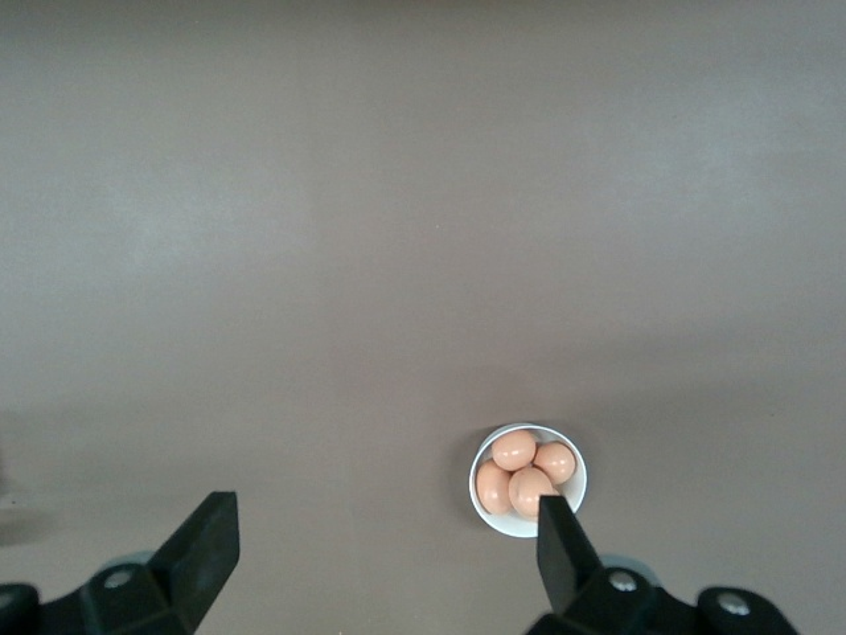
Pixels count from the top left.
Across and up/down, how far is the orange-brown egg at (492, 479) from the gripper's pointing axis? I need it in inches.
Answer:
3.2 right, 5.5 down
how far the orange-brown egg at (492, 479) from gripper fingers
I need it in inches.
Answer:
14.6
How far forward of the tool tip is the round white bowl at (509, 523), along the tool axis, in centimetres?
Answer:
33.3
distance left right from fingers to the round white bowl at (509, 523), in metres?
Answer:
0.099 right
